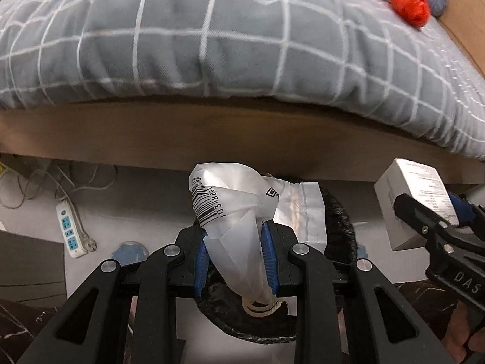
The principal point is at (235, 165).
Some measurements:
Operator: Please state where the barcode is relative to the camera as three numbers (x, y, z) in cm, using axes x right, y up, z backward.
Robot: -1.3, -2.2, -9.7
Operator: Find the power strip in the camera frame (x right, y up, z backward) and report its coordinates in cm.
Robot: -46.4, -20.6, -44.3
